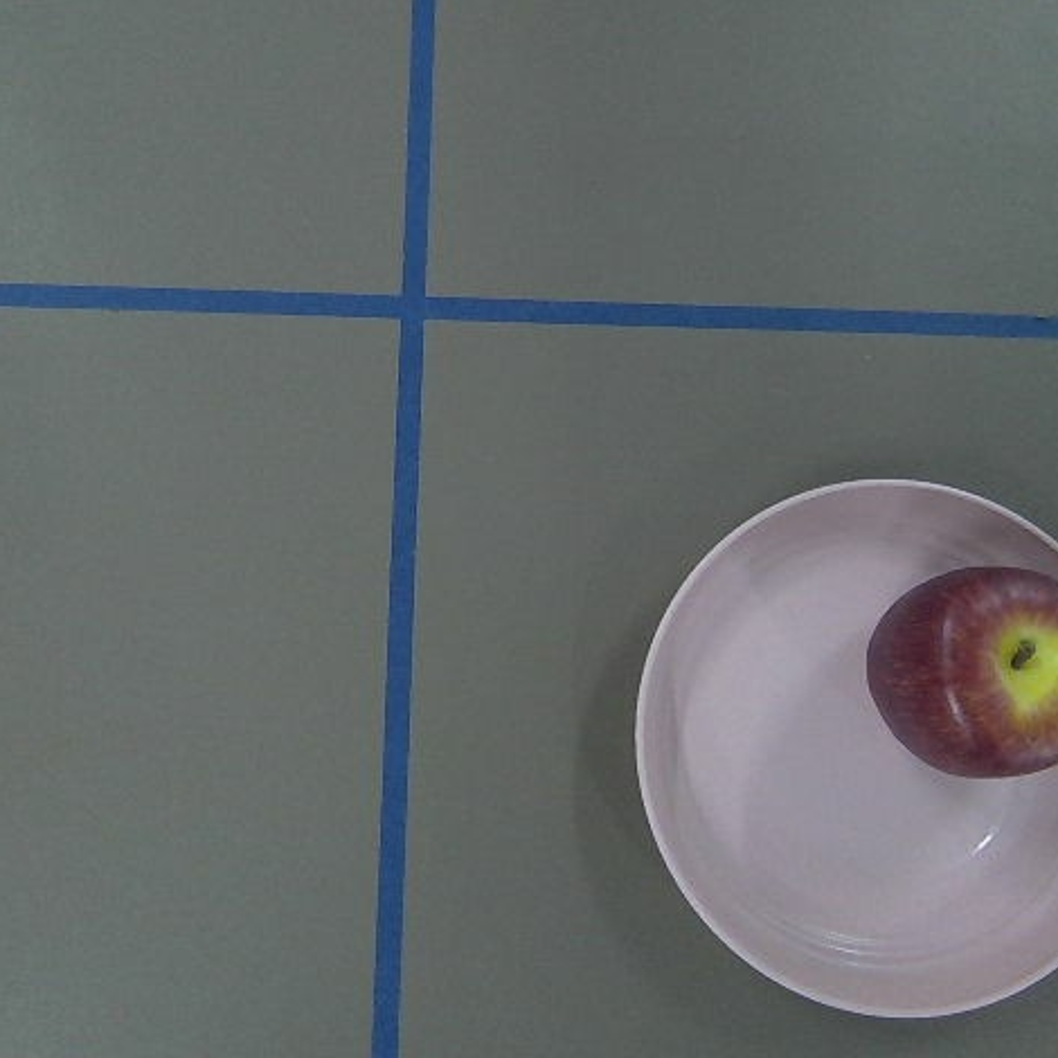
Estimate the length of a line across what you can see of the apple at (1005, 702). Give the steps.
True span ≈ 7.2 cm
Opposite edges: (943, 578), (1040, 771)
Span in the image = sqrt((1040 - 943)^2 + (771 - 578)^2) = 216 px
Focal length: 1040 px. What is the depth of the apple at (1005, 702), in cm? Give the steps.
Depth = focal length * true span / span in the image = 1040 * 7.2 / 216 = 34.7 cm
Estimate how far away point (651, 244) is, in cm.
44.8
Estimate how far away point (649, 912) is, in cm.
41.3
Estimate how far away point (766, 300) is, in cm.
44.7
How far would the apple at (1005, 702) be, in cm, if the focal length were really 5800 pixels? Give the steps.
Depth = focal length * true span / span in the image = 5800 * 7.2 / 216 = 193.3 cm
